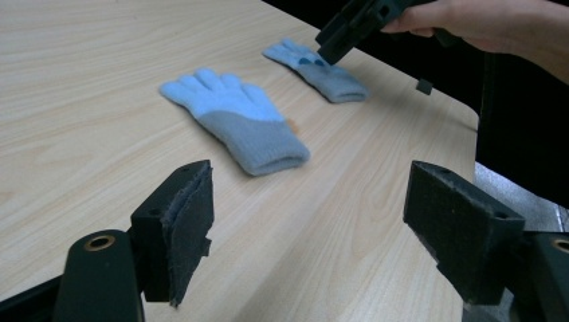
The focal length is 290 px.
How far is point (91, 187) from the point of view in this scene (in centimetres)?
16.5

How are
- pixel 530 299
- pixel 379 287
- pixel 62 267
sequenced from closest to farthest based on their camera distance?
pixel 530 299
pixel 62 267
pixel 379 287

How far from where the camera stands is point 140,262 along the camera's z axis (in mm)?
64

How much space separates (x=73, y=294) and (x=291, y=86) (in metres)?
0.287

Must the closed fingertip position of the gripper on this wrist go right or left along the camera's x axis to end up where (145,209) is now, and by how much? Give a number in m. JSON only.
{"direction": "left", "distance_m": 0.042}

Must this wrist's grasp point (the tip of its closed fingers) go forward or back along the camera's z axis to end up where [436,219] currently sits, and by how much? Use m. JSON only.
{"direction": "back", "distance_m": 0.030}

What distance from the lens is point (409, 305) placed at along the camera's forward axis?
166mm

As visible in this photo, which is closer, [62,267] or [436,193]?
[436,193]

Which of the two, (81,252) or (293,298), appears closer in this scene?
(81,252)

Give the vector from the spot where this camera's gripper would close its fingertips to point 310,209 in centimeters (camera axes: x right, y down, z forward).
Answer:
(0.8, 2.6, 8.4)

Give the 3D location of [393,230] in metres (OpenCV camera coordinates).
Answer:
(0.077, 0.049, 0.205)

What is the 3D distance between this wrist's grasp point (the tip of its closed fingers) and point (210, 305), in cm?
8.0

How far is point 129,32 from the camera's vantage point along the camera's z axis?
0.300m

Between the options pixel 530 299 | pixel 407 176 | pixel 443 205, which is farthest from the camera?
pixel 407 176

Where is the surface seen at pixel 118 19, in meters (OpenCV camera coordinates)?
(-0.181, -0.155, 0.315)

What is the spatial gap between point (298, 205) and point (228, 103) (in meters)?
0.105

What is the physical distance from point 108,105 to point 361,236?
0.674ft

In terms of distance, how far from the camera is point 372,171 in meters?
0.247

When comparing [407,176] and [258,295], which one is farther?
[407,176]

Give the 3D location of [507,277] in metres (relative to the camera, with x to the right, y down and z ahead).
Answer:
(0.052, 0.027, 0.067)

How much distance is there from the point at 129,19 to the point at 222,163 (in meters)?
0.235

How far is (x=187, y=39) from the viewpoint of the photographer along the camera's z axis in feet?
1.066

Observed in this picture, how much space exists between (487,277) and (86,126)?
0.228 metres

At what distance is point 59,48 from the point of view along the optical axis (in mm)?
248

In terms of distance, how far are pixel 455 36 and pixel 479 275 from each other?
30.0 centimetres

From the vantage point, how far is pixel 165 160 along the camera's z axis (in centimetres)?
19.4

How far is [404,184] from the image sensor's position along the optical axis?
0.806 feet
